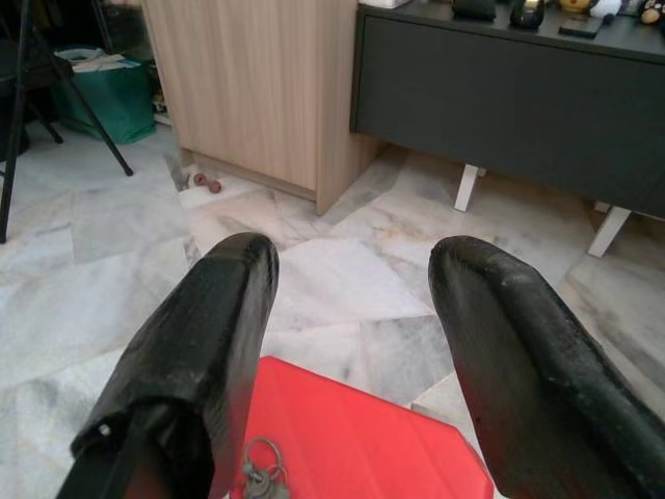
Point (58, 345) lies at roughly ninety-one centimetres from the camera.
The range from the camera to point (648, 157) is ninety-two centimetres.
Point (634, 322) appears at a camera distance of one hundred one centimetres.
